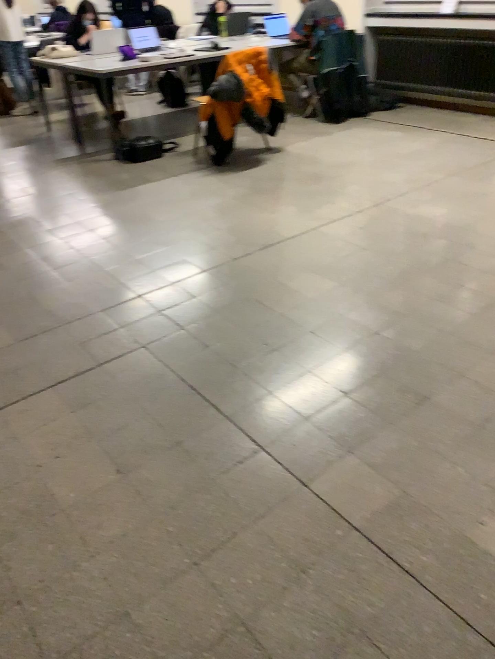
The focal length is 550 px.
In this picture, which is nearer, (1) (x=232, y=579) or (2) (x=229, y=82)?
(1) (x=232, y=579)

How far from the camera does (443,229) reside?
10.6ft

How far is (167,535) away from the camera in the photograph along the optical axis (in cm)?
152

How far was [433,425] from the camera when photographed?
1832 mm

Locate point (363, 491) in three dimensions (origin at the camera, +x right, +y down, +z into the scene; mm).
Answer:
(345, 499, 1615)

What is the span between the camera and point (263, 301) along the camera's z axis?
2600 millimetres

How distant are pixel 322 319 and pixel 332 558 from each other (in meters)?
1.19

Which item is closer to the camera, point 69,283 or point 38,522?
point 38,522

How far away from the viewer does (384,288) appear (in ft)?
8.66

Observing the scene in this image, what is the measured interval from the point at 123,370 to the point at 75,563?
849 millimetres

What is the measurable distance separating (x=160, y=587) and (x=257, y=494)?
382 millimetres

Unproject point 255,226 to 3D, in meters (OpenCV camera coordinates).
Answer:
(0.05, -0.59, 3.38)

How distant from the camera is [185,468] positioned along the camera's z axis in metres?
1.73

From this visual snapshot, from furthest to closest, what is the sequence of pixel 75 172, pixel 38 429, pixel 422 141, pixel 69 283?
pixel 422 141, pixel 75 172, pixel 69 283, pixel 38 429

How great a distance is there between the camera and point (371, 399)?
6.44ft

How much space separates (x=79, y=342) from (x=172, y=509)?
104 centimetres

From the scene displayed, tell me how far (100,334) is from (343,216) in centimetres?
178

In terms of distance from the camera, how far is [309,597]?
1346 millimetres

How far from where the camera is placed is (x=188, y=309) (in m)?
2.57

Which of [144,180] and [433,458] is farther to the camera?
[144,180]

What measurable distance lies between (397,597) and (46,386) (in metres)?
1.45

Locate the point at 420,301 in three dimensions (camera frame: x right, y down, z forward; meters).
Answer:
(0.80, -0.10, 2.52)

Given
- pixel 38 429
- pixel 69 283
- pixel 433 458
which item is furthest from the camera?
pixel 69 283
